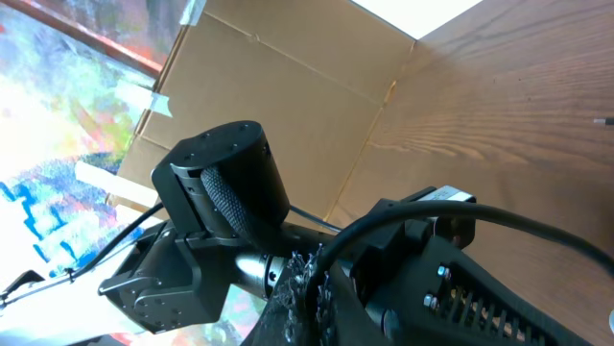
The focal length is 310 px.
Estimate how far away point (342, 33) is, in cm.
88.7
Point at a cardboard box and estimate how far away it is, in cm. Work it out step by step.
Position in the image: (289, 63)
Edge pixels: (169, 59), (362, 145)
Size in the image = sqrt((362 - 169)**2 + (145 - 59)**2) = 211 px
Actual size ~ 59.2 cm
Depth = focal length * actual size / size in the image = 310 * 59.2 / 211 = 87.0 cm
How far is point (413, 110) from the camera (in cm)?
72.4
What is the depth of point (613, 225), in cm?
25.1
